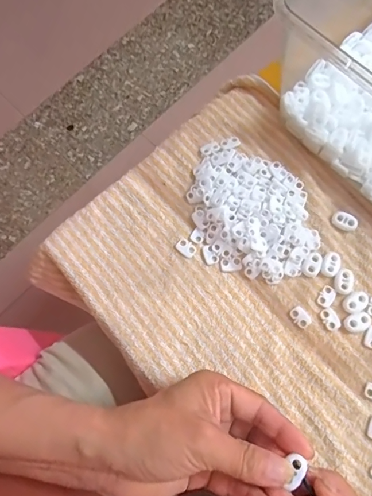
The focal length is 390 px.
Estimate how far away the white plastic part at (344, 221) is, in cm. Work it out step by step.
Endpoints: (330, 221), (358, 221)
Physical span ≈ 2.5 cm
Span in pixels = 358 - 330 = 28 px
Distance = focal length * physical span / span in pixels = 390 * 2.5 / 28 = 34.8 cm
